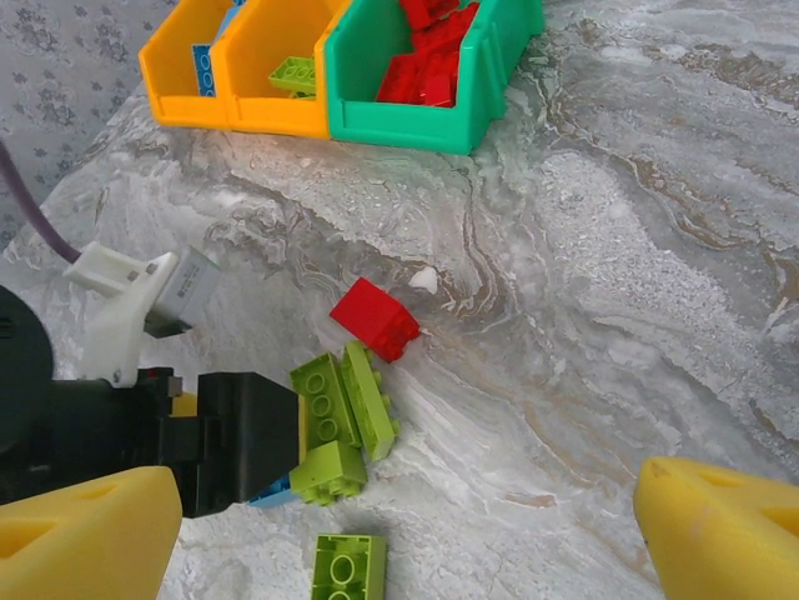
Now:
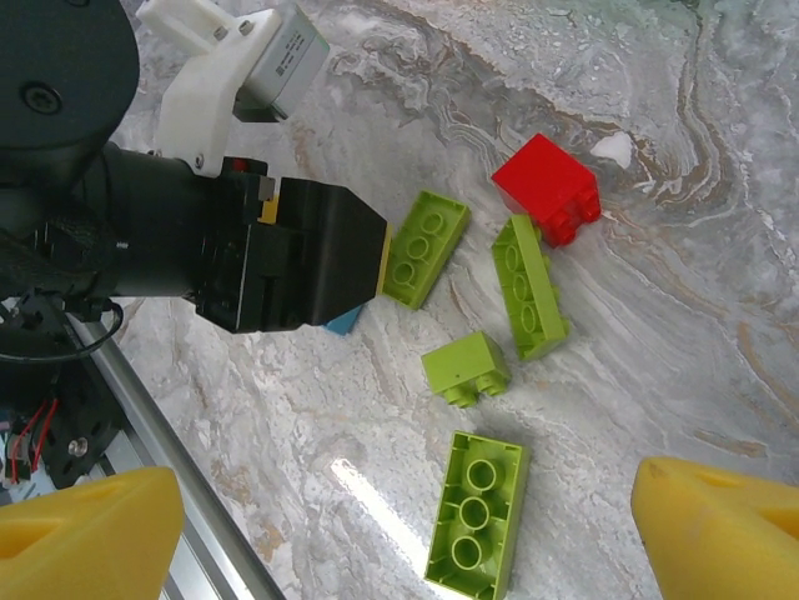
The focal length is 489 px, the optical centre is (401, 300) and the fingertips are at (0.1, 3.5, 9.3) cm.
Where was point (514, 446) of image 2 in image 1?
[366, 537]
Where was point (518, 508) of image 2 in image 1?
[378, 594]
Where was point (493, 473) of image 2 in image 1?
[352, 565]
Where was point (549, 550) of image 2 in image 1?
out of view
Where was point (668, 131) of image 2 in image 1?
[460, 263]
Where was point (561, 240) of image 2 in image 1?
[391, 357]
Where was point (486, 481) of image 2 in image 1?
[346, 575]
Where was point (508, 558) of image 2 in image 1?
out of view
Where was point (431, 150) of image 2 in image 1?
[290, 295]
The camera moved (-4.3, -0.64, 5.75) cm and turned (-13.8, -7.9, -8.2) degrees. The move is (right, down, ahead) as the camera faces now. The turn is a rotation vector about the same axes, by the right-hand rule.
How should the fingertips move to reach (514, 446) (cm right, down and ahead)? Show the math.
Same point in image 1: (366, 537)
Lens distortion: small
With the camera's turn undone = (366, 537) rotated by (13.8, 7.9, 8.2) degrees = (411, 402)
Parallax in x = 411 − 514 = -103 px
Pixels from centre = 411 − 401 = 10 px
Depth = (focal length × move right − pixels from centre × move ahead) ÷ parallax = (489 × (-4.3) − 10 × 5.75) ÷ (-103) = (-2102.7 − 57.5) ÷ (-103) = -2160.2 ÷ (-103) = 21.0 cm
Right of the camera = (x − centre x) × depth ÷ focal length = (514 − 401) × 21.0 ÷ 489 = 4.9 cm
Down from the camera = (y − centre y) × depth ÷ focal length = (446 − 300) × 21.0 ÷ 489 = 6.3 cm
From the fingertips = (right, down, depth) − fingertips = (4.9, 6.3, 21.0) − (0.1, 3.5, 9.3) = (4.8, 2.8, 11.7) cm
Between the fingers? no
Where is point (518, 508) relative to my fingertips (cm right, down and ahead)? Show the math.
Same point in image 1: (378, 594)
Lens distortion: small
With the camera's turn undone = (378, 594) rotated by (13.8, 7.9, 8.2) degrees = (415, 450)
Parallax in x = 415 − 518 = -103 px
Pixels from centre = 415 − 401 = 14 px
Depth = (focal length × move right − pixels from centre × move ahead) ÷ parallax = (489 × (-4.3) − 14 × 5.75) ÷ (-103) = (-2102.7 − 80.5) ÷ (-103) = -2183.2 ÷ (-103) = 21.2 cm
Right of the camera = (x − centre x) × depth ÷ focal length = (518 − 401) × 21.2 ÷ 489 = 5.1 cm
Down from the camera = (y − centre y) × depth ÷ focal length = (508 − 300) × 21.2 ÷ 489 = 9.0 cm
From the fingertips = (right, down, depth) − fingertips = (5.1, 9.0, 21.2) − (0.1, 3.5, 9.3) = (5.0, 5.5, 11.9) cm
Between the fingers? no
